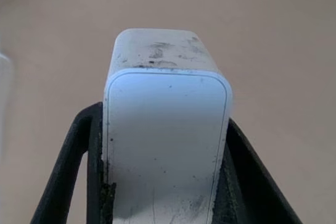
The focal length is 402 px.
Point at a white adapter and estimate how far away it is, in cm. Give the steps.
Pixel: (164, 155)
Opposite edges: (103, 151), (219, 169)
Span in pixels = sqrt((219 - 103)^2 + (169 - 151)^2) = 117 px
Actual span ≈ 2.9 cm
Depth = focal length * actual span / span in pixels = 402 * 2.9 / 117 = 10.0 cm
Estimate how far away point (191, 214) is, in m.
0.107
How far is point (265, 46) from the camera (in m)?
0.305
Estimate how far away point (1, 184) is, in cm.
27.8
